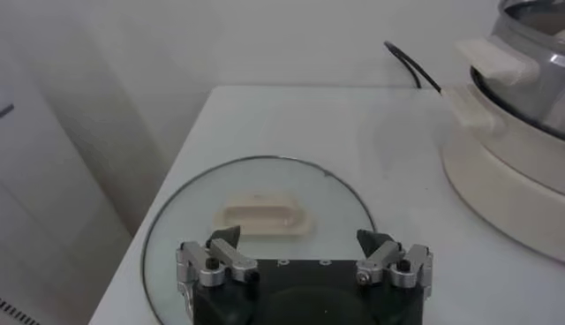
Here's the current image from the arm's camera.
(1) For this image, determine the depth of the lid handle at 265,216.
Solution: The camera is 33.0 centimetres from the lid handle at 265,216.
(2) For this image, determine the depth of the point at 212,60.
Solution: The camera is 60.8 centimetres from the point at 212,60.
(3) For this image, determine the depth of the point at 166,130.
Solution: The camera is 73.1 centimetres from the point at 166,130.
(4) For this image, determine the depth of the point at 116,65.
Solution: The camera is 62.8 centimetres from the point at 116,65.
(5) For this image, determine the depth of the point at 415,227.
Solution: The camera is 36.9 centimetres from the point at 415,227.
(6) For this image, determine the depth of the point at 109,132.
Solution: The camera is 74.4 centimetres from the point at 109,132.
